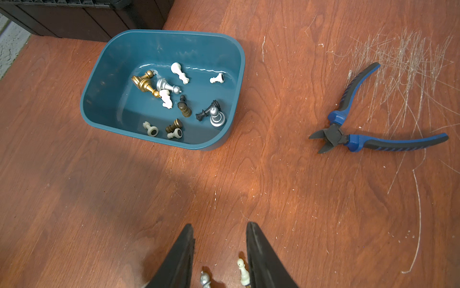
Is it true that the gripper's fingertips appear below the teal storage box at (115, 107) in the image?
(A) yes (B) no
(A)
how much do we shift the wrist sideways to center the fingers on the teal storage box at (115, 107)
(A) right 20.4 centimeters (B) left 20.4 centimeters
(B)
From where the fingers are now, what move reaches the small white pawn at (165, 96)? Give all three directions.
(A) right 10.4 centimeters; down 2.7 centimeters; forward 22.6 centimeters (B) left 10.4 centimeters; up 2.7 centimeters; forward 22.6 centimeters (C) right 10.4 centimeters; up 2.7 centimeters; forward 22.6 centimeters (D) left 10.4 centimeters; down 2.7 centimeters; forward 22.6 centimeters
(B)
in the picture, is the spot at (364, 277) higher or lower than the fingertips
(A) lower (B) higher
(A)
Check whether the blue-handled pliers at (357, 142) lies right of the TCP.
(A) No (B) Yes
(B)
